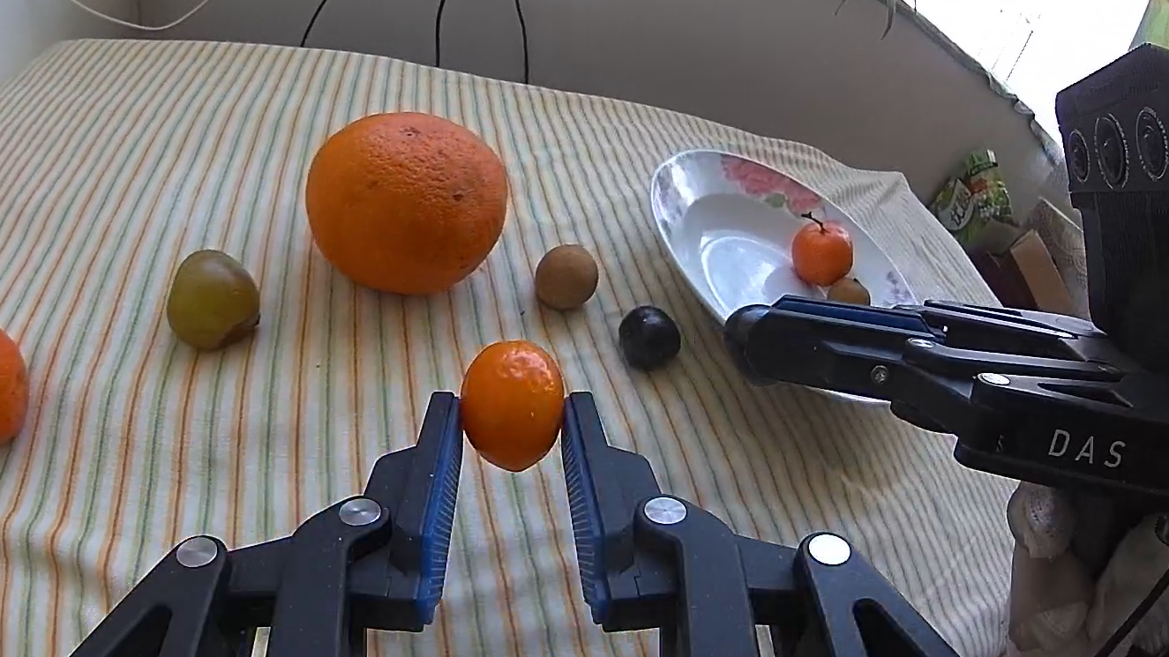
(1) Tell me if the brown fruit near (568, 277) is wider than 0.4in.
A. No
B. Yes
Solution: B
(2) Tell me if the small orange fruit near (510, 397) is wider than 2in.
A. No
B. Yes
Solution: A
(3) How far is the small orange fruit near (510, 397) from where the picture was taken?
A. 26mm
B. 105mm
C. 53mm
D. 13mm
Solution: B
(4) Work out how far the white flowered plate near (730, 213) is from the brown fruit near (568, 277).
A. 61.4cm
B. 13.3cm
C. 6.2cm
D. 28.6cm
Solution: B
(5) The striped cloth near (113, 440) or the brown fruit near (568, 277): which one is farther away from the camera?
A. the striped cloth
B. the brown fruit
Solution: B
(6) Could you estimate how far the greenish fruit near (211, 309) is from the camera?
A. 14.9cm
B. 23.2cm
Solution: A
